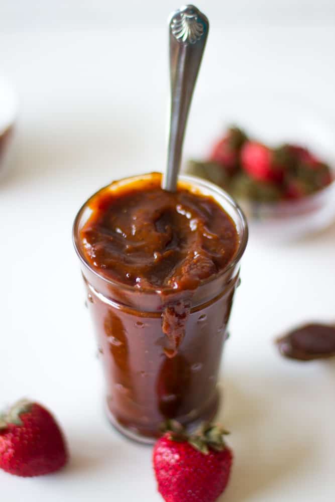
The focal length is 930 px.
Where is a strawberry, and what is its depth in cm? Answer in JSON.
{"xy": [228, 149], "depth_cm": 61.9}
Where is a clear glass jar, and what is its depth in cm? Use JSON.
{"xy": [145, 338], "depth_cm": 41.3}
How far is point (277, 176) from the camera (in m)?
0.608
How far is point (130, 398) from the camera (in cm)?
46.0
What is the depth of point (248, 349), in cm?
51.5
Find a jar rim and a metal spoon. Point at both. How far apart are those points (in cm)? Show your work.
Jar rim: pixel (190, 185), depth: about 44.0 cm
Metal spoon: pixel (183, 79), depth: about 39.8 cm
Gap across the image: about 4.3 cm
Depth gap = 44.0 - 39.8 = 4.2 cm
Straight-line distance = sqrt(gap across the image^2 + depth gap^2) = sqrt(4.3^2 + 4.2^2) = 6.0 cm
